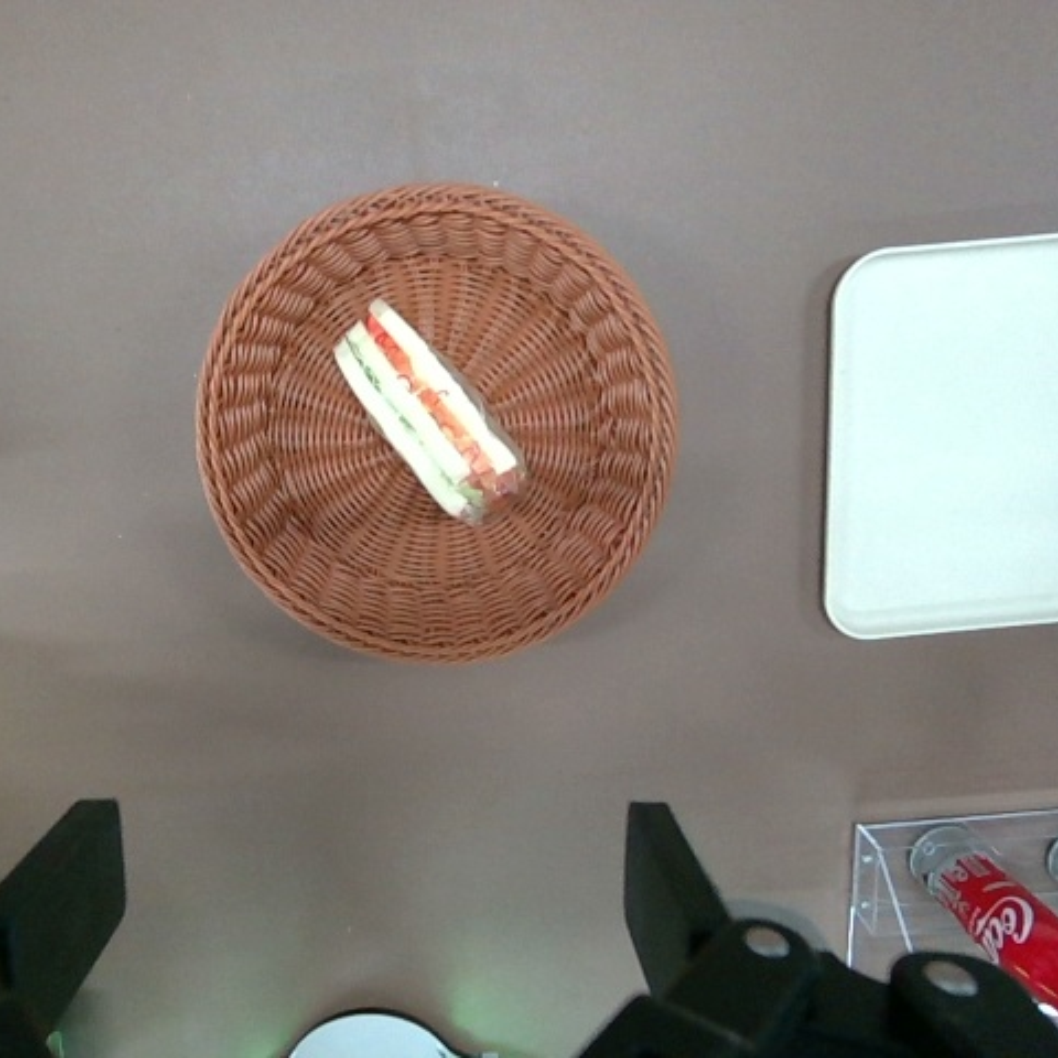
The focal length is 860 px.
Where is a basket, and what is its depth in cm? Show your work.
Location: (318, 486)
Opposite edges: (197, 422), (675, 422)
Apparent size = 675 − 197 = 478 px
Physical size ≈ 29.2 cm
Distance = focal length × physical size ÷ apparent size = 860 × 29.2 ÷ 478 = 52.5 cm
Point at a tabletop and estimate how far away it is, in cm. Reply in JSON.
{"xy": [65, 263], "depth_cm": 55.0}
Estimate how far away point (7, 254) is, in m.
0.548
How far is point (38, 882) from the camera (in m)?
0.119
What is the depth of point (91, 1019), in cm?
70.3
